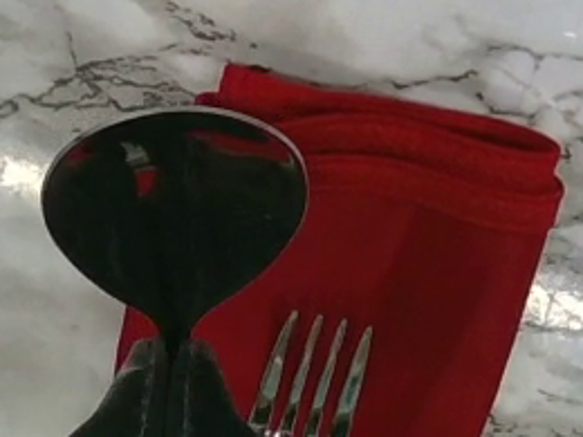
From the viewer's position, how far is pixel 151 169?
125 mm

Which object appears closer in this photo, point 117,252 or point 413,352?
point 117,252

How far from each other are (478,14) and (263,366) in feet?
0.28

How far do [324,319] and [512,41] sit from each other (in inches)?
2.67

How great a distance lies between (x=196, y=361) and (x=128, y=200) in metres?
0.03

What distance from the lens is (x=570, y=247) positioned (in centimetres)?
19.5

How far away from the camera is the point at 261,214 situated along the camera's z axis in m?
0.13

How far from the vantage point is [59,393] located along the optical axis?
8.20 inches

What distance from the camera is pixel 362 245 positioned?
7.05 inches

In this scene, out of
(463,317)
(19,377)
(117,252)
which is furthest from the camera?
(19,377)

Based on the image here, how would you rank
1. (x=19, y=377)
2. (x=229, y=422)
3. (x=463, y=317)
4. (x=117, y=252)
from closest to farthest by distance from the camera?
(x=229, y=422)
(x=117, y=252)
(x=463, y=317)
(x=19, y=377)

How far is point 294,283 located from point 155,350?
1.96 inches

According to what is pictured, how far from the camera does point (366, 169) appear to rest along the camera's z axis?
0.17 meters

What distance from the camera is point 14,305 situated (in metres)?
0.20

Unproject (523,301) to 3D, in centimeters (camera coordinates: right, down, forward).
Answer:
(4.7, 1.7, 18.4)

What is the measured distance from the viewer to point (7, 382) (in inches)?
8.16

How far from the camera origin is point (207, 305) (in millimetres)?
136

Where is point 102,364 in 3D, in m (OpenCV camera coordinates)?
(-0.045, 0.035, 0.206)

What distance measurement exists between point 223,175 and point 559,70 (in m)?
0.09

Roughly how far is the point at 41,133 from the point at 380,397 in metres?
0.09

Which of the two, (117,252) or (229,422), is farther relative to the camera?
(117,252)

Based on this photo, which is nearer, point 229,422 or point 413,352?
point 229,422

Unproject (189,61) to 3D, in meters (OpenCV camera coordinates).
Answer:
(-0.021, -0.032, 0.183)
